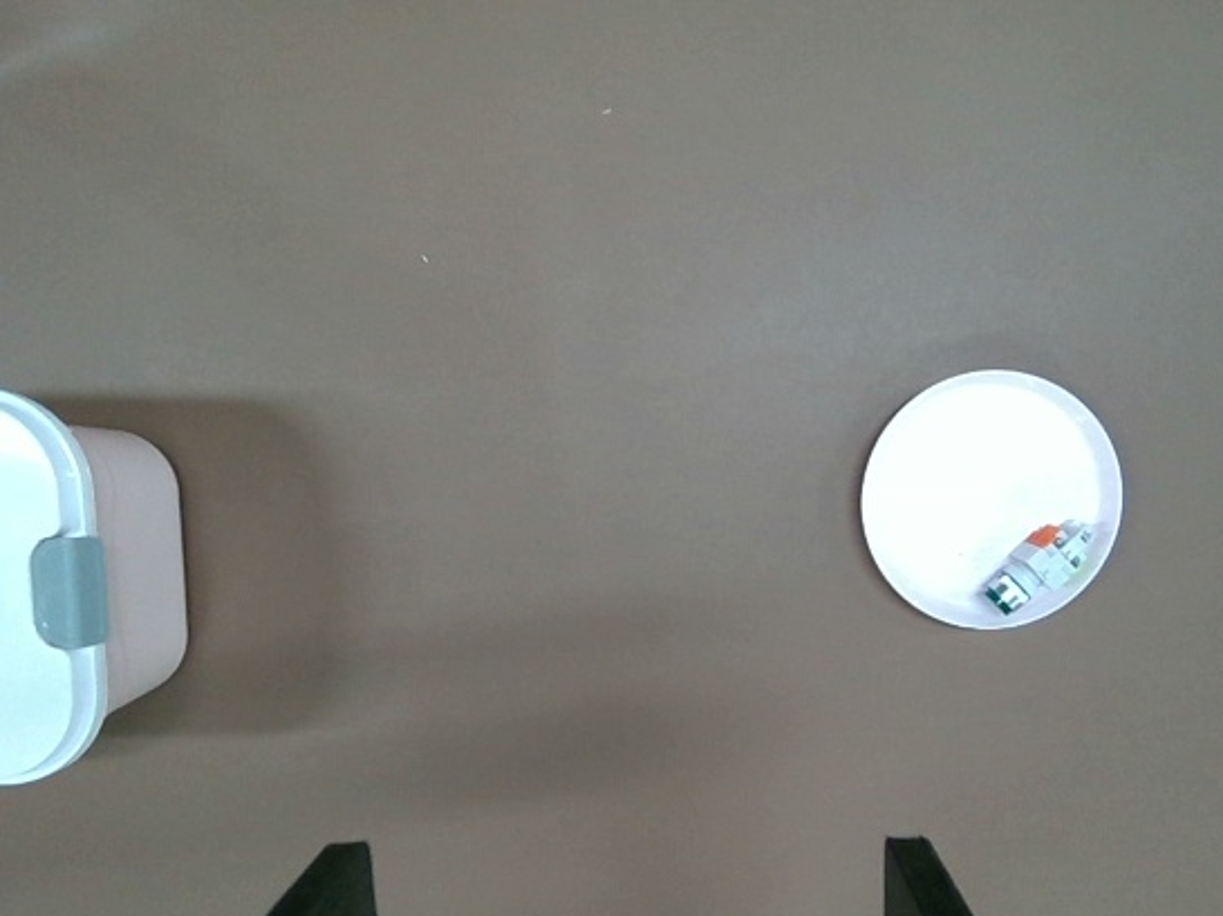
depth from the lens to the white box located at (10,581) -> I'd say 49.9 cm.
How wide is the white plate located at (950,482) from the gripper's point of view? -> Maybe 18.7 cm.
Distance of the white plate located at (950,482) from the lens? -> It's about 62.8 cm away.
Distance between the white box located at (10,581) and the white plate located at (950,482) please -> Approximately 60.2 cm.
